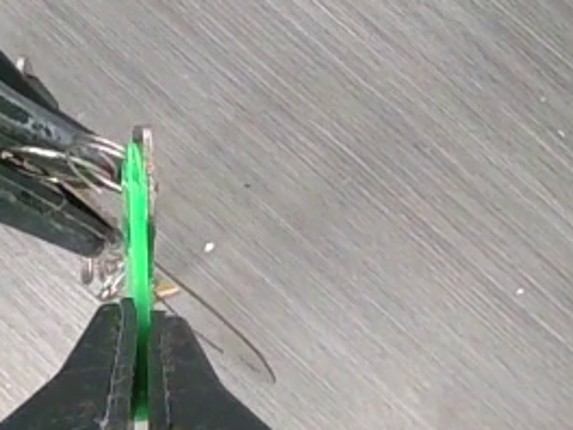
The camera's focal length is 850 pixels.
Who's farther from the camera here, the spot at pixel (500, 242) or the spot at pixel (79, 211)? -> The spot at pixel (500, 242).
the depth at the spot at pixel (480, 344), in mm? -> 486 mm.
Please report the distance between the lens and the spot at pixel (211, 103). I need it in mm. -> 474 mm.
